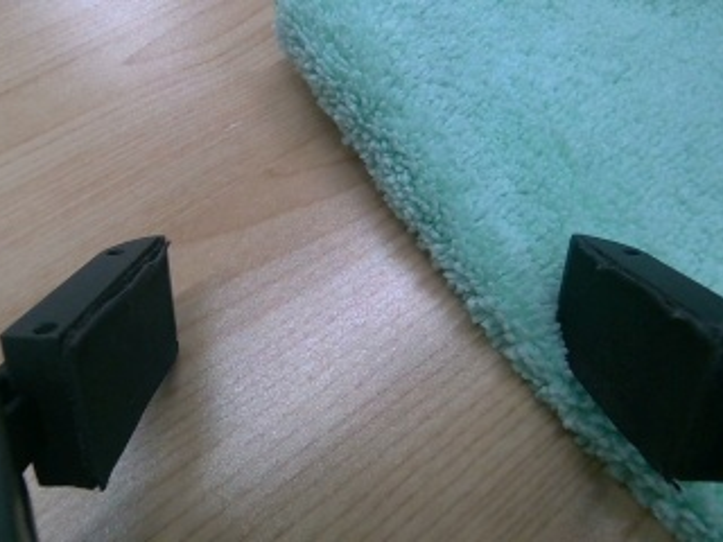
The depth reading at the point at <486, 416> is ten centimetres.
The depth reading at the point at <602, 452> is nine centimetres.
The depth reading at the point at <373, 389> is ten centimetres.
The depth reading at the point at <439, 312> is eleven centimetres.
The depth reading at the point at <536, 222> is ten centimetres.
